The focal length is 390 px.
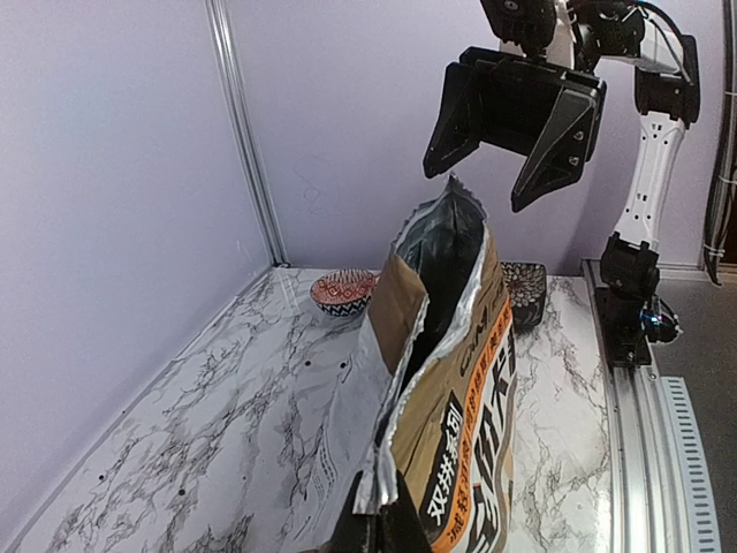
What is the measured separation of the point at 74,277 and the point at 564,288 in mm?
840

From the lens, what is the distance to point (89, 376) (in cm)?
51.0

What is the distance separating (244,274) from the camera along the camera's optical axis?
2.903 feet

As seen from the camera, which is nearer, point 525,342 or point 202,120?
point 525,342

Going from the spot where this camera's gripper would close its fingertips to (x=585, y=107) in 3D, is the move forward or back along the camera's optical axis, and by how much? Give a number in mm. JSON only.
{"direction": "forward", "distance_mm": 90}

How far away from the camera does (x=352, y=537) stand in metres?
0.063

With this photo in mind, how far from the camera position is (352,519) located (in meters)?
0.069

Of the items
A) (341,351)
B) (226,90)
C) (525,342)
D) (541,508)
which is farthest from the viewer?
(226,90)

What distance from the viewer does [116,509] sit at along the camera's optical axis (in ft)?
1.248

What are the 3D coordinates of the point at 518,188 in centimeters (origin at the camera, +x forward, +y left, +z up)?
(19.4, -7.6, 5.1)

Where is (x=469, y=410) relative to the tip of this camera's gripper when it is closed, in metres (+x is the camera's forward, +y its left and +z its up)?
(0.066, -0.039, -0.001)

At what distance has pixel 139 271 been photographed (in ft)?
2.017

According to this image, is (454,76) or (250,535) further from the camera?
(250,535)

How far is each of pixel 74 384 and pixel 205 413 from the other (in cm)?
23.4

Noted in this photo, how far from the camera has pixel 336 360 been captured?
1.954 ft

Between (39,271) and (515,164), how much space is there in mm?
827

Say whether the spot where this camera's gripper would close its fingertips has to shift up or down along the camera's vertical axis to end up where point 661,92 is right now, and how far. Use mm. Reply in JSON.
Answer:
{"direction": "up", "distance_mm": 312}

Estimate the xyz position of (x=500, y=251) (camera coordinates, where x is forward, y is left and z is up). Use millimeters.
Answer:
(777, -258, 68)

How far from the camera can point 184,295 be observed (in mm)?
717

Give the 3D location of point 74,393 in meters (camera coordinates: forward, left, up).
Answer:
(0.480, 0.486, -0.175)

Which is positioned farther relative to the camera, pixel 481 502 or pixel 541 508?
pixel 541 508

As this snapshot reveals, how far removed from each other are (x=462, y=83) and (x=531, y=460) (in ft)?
1.261

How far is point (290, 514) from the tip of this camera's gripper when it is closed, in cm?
36.0

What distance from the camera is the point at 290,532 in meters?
0.353

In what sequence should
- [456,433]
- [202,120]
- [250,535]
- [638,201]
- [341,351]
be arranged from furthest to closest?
[202,120] → [341,351] → [638,201] → [250,535] → [456,433]

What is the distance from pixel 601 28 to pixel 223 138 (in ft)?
2.549

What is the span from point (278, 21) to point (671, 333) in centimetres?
95.0
